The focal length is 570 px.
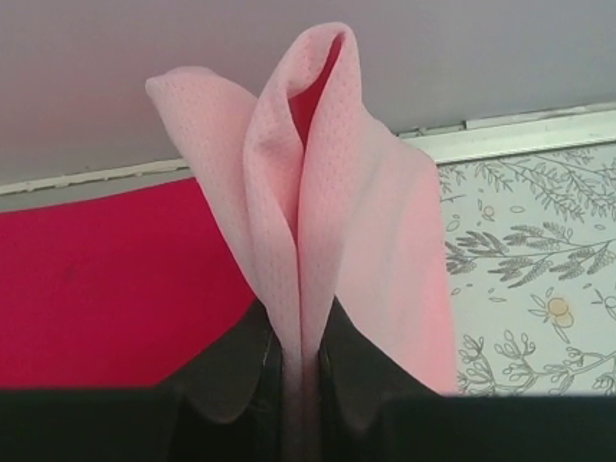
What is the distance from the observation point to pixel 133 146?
372 millimetres

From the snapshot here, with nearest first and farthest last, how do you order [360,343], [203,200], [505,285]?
[360,343] → [505,285] → [203,200]

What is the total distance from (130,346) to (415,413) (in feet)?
1.072

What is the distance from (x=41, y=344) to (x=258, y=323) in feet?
0.949

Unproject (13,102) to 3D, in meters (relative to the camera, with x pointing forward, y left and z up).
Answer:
(0.307, 0.163, 0.071)

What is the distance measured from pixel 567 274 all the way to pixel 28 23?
0.309 meters

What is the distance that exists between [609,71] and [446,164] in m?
0.106

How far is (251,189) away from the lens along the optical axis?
117 mm

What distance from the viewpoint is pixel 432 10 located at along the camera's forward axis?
26.0 cm

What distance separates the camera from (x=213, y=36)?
0.872 feet

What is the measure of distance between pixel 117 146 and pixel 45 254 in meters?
0.084

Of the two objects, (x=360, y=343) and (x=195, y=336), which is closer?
(x=360, y=343)

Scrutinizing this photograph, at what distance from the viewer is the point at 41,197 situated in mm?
407

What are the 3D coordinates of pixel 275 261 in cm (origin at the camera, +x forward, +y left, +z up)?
(11.4, 0.7, -0.6)

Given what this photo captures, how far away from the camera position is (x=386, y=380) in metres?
0.082

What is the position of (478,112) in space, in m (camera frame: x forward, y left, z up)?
(0.364, -0.110, 0.076)

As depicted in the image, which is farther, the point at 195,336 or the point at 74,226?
the point at 74,226

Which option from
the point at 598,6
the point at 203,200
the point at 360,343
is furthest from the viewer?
the point at 203,200

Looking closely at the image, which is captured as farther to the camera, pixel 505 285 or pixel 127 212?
pixel 127 212

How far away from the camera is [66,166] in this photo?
1.284 feet

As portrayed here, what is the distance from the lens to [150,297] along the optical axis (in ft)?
1.130

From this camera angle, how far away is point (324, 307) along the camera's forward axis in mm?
115

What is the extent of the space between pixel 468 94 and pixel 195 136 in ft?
0.856
